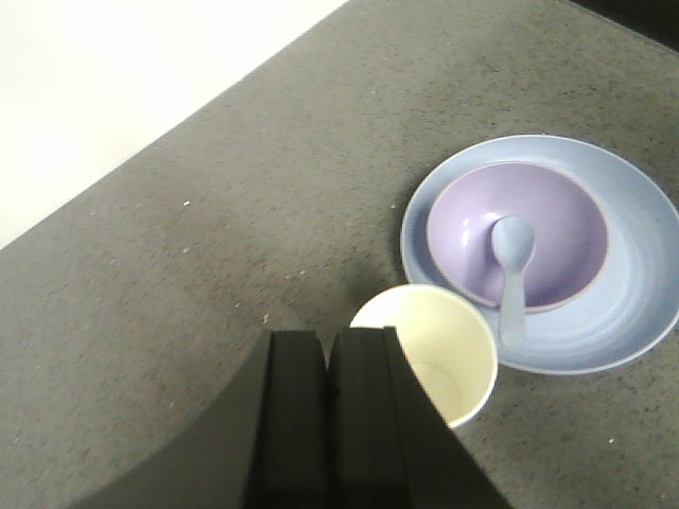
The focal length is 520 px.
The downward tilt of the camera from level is 61 degrees.
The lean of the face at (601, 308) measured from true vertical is 90 degrees.
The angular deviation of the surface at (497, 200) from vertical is 31 degrees.
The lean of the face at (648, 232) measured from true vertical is 53 degrees.
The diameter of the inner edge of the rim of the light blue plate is 206 mm.
